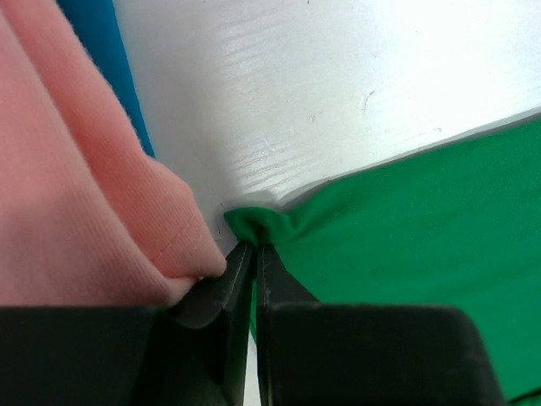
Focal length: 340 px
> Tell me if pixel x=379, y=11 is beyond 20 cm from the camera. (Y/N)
N.
